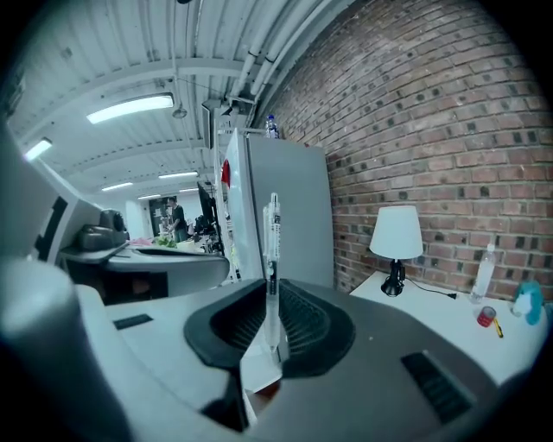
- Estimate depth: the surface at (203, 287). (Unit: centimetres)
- I'd say 10.1 cm.
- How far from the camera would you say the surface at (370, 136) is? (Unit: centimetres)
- Depth: 51.8 cm.
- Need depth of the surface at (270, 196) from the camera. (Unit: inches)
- The camera is 23.0 in from the surface at (270, 196).
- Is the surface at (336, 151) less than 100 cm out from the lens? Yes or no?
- yes
